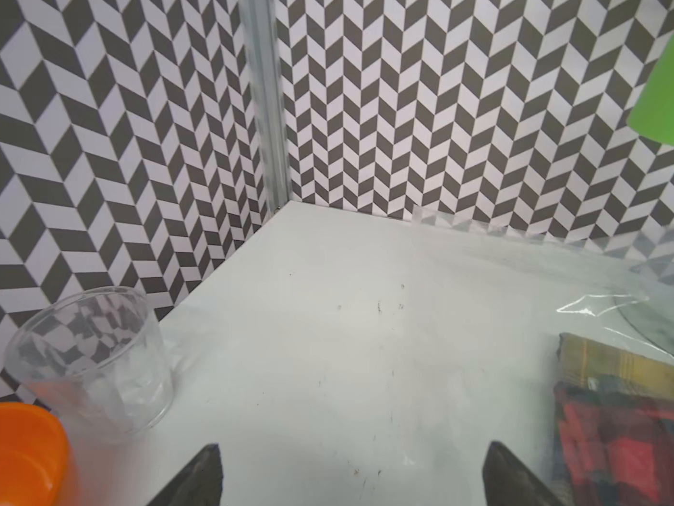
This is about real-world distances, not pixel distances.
Between pixel [401, 196] and pixel [296, 256], the distance is 22.3 cm.
Between pixel [545, 52] and pixel [239, 434], the distance is 48.3 cm.
Between pixel [143, 43] and pixel [250, 246], the distance is 21.9 cm.
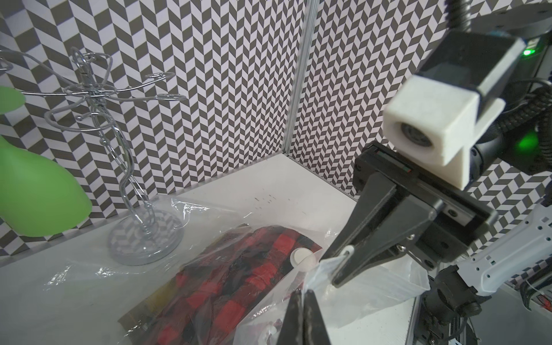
Between pixel [240, 93] and pixel [379, 82], the distance is 45.0 cm.
Between pixel [220, 15] and pixel [91, 283], the distance is 61.7 cm.
Between pixel [414, 195] and pixel [234, 159], the distance is 68.8 cm.
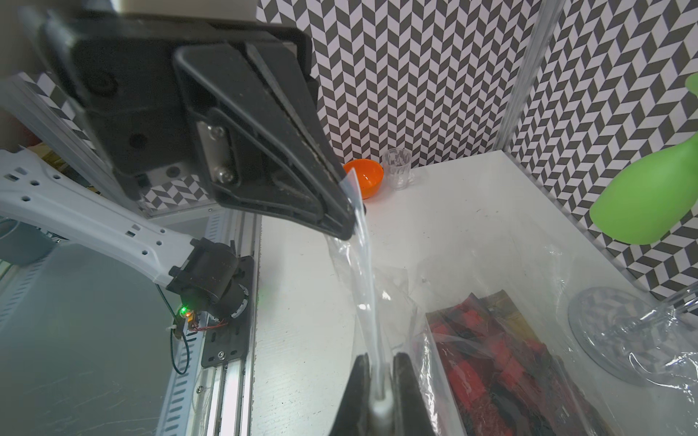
Between pixel [502, 406] and pixel [173, 28], the distance is 48.3 cm.
Between pixel [196, 85] and pixel [564, 144], the distance is 71.9 cm.
Between pixel [298, 397] and pixel [436, 287], the distance is 29.2 cm.
